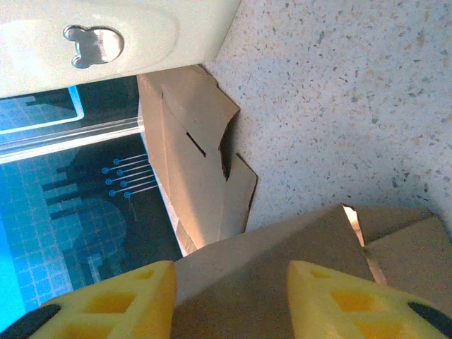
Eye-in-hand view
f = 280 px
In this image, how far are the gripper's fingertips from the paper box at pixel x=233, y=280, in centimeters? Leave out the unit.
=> 0.8
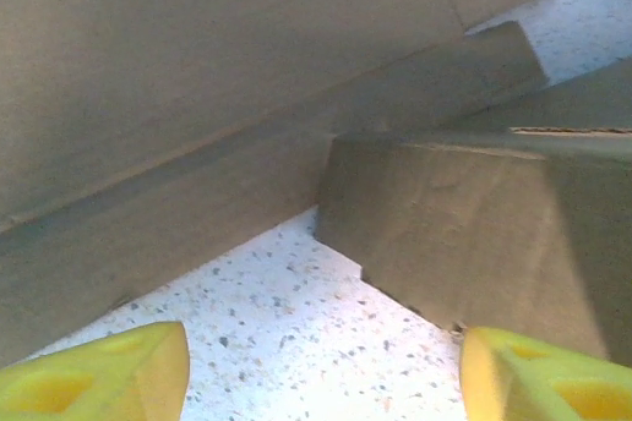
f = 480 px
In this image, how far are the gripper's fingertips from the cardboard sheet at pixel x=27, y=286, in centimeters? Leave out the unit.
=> 14.2
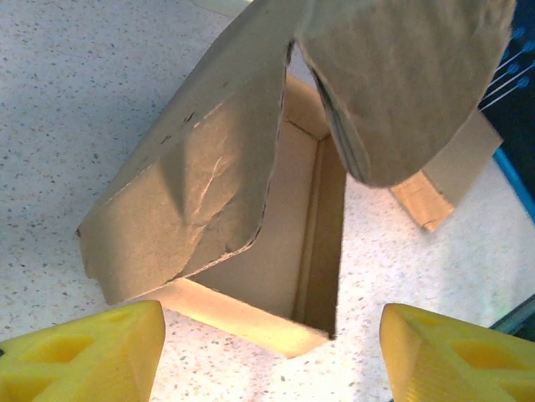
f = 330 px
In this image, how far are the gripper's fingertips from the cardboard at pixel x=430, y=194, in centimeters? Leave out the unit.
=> 38.7
